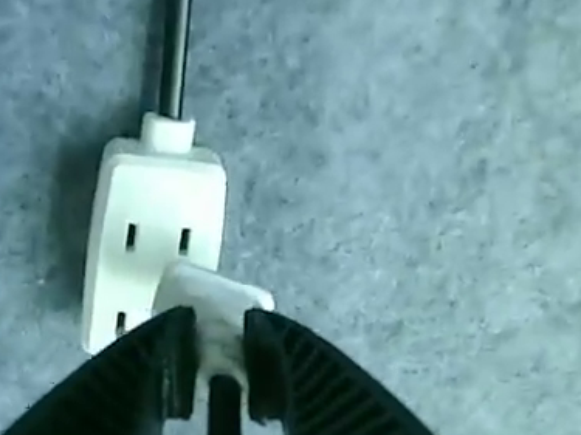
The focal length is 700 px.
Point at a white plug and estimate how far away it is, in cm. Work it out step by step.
Pixel: (157, 215)
Endpoints: (90, 229), (220, 247)
Apparent size = √((220 - 90)² + (247 - 229)²) = 131 px
Actual size ≈ 3.0 cm
Depth = focal length · actual size / apparent size = 700 · 3.0 / 131 = 16.0 cm
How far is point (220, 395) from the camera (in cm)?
11.9
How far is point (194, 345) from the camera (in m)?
0.124
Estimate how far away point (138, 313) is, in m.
0.162
